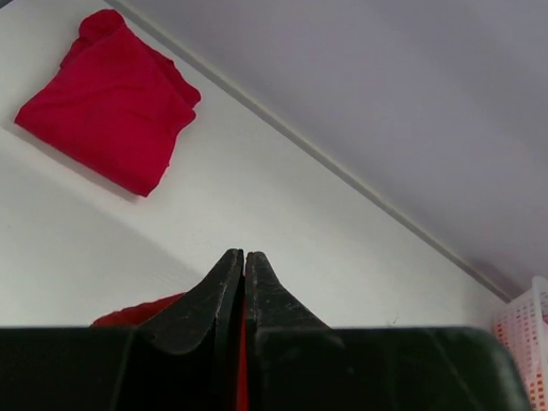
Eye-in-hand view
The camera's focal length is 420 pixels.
### Report the depth value at point (199, 41). Give it in inches. Answer in JSON.
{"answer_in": 24.5}

### the camera and point (194, 84) more than 43 inches apart? Answer in JSON.
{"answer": false}

### Point (463, 47) is how far from the camera? Give it in inches. Answer in JSON.
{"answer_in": 20.9}

### Point (503, 35) or point (255, 39), which one's closer? Answer in JSON.
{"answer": "point (503, 35)"}

